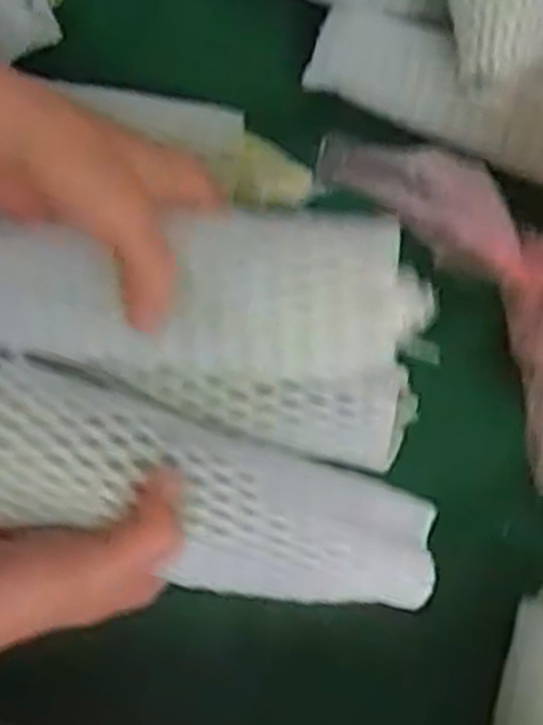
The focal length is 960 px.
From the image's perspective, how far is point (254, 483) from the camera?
0.41 meters

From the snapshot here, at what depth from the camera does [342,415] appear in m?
0.42

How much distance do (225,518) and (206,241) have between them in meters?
0.11

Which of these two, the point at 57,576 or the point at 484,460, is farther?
the point at 484,460

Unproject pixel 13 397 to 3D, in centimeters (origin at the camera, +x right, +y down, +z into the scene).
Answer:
(-10.6, 1.5, 39.6)

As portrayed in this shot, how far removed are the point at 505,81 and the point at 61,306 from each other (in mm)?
295

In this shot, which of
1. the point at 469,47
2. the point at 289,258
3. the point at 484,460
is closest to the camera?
the point at 289,258

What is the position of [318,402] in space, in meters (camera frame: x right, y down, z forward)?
(0.020, 0.017, 0.419)

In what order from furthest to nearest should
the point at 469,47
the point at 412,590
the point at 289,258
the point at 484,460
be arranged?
the point at 484,460 → the point at 469,47 → the point at 412,590 → the point at 289,258

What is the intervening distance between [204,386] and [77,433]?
0.06 metres

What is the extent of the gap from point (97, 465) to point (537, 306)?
237 millimetres

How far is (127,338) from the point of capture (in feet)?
1.29

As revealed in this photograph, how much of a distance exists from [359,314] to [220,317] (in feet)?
0.18

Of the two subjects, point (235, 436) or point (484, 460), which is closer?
point (235, 436)

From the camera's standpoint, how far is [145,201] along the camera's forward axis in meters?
0.36

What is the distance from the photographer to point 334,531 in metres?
0.41

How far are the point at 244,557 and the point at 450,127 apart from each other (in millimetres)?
311

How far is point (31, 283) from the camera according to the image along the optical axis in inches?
15.39

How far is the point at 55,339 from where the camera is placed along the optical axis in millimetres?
403

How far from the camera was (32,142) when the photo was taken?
0.36 m

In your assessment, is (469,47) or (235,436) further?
(469,47)

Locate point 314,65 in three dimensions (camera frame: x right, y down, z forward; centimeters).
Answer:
(2.7, -18.7, 59.7)

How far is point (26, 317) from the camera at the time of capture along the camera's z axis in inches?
15.71
